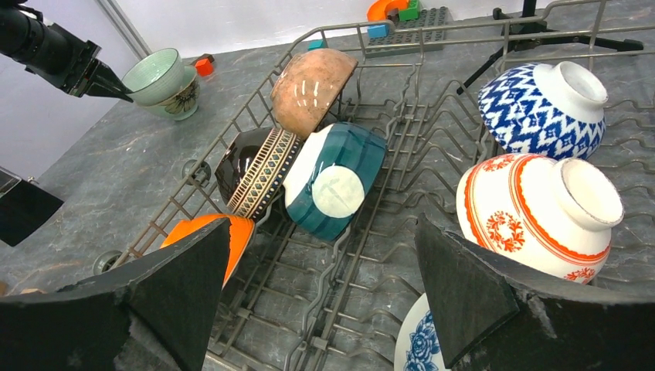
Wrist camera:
How far does the camera sit from the surface at (210, 261)?
A) 4.8 inches B) 8.0 inches
Answer: A) 4.8 inches
Distance from camera to the surface at (85, 61): does it exceed 32 inches?
A) Yes B) No
Answer: B) No
Calculate the distance from the surface at (159, 174) to the surface at (174, 314).
A) 9.0 inches B) 19.2 inches C) 13.1 inches
Answer: B) 19.2 inches
the surface at (107, 343) vs the surface at (159, 174), which is further away
A) the surface at (107, 343) B) the surface at (159, 174)
Answer: B) the surface at (159, 174)
From the camera's point of view, which is nearer: the surface at (174, 314) or the surface at (303, 18)?
A) the surface at (174, 314) B) the surface at (303, 18)
Answer: A) the surface at (174, 314)
Determine whether the surface at (58, 236) is located at a distance greater than 30 inches from the camera.
A) Yes B) No
Answer: B) No
